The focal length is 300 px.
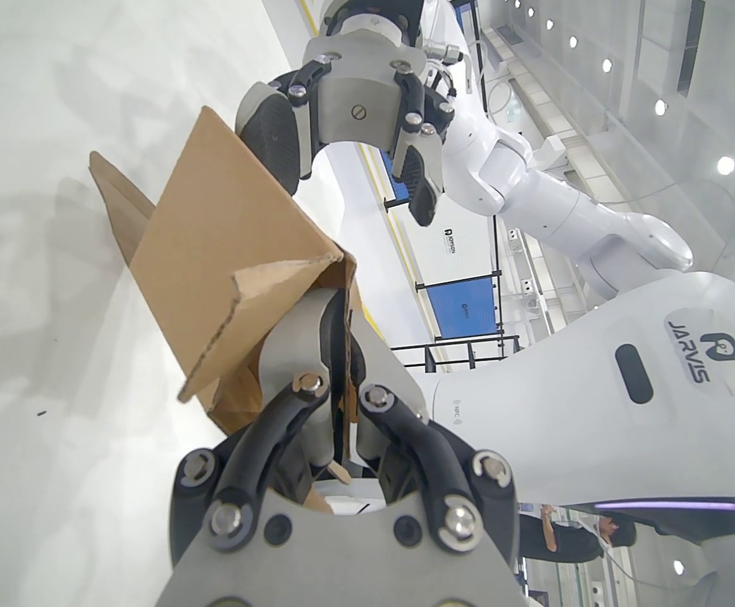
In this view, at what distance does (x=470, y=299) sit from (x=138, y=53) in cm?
402.6

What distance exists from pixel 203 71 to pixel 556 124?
6.36 m

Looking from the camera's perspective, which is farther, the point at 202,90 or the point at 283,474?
the point at 202,90

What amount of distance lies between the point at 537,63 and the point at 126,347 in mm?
7322

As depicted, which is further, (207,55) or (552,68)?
(552,68)

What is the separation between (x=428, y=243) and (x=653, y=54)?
11.330ft

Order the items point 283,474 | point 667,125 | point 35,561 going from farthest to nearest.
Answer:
point 667,125, point 35,561, point 283,474

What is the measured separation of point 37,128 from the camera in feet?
0.54

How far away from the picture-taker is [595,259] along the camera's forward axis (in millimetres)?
464

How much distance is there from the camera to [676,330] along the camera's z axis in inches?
12.40

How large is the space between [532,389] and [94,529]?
0.47 metres

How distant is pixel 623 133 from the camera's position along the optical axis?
14.071 feet

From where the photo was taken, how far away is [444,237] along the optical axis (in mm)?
3625

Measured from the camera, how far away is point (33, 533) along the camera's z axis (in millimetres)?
130

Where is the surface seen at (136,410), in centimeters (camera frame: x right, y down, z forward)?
(-17.0, 7.8, 20.3)

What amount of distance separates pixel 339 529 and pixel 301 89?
0.570ft

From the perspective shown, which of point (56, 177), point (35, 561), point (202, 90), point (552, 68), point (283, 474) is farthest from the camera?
point (552, 68)

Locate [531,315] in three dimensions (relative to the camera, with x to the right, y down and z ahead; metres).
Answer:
(2.468, 0.182, 4.667)

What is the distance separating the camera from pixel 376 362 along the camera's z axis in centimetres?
10.1

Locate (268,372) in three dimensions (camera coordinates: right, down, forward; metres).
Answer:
(-0.031, 0.022, 0.093)

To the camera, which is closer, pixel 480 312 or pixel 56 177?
pixel 56 177

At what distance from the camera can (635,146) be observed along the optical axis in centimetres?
416.2

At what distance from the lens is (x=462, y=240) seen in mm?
3601
